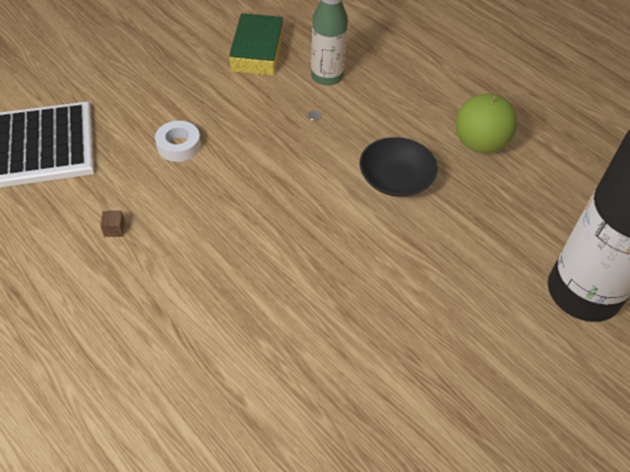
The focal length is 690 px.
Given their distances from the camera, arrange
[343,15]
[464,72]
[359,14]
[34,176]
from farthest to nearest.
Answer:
[359,14] → [464,72] → [343,15] → [34,176]

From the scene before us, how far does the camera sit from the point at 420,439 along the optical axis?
2.293ft

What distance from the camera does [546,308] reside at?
797 millimetres

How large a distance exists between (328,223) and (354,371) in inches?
8.01

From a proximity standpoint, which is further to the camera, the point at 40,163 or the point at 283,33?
the point at 283,33

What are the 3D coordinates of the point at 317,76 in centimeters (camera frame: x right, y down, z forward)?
(0.4, -23.6, 101.0)

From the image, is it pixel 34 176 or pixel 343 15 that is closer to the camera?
pixel 34 176

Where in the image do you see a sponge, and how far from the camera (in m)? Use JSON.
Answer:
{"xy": [256, 44], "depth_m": 1.018}

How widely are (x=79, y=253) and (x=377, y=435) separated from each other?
1.349ft

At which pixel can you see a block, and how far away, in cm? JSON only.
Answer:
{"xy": [112, 223], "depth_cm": 82.3}

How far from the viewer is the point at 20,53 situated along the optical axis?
104.1 centimetres

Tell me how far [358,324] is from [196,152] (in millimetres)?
334

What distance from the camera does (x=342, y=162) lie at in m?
0.926

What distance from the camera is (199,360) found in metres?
0.744

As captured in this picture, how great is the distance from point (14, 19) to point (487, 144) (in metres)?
0.764

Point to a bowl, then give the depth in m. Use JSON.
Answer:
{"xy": [398, 166], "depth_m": 0.919}

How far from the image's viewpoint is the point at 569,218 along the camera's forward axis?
0.879m

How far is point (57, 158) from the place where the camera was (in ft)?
2.925

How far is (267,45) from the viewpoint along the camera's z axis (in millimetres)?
1018

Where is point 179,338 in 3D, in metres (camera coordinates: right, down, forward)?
(-0.150, 0.114, 0.759)
